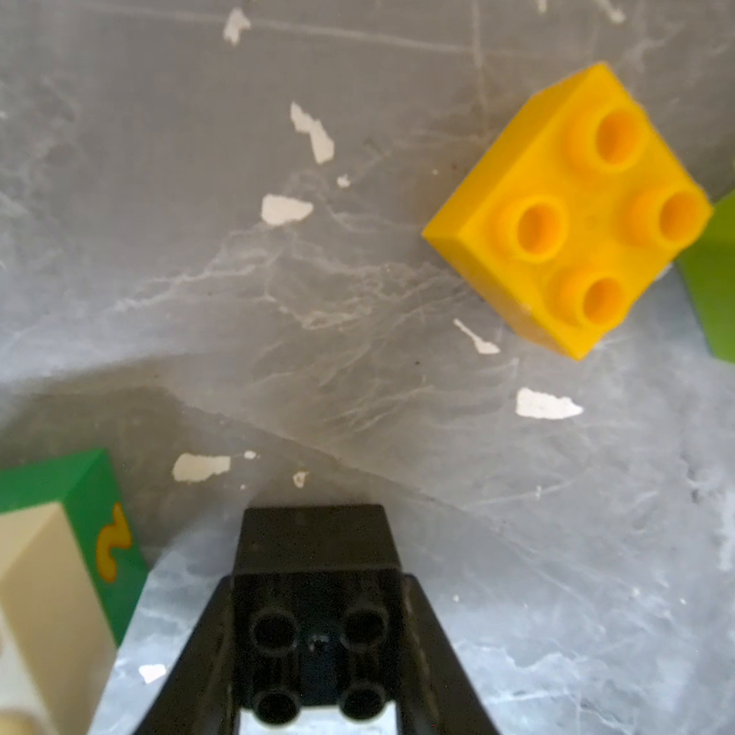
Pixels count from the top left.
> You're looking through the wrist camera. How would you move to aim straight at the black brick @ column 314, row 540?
0 mm right / 17 mm up
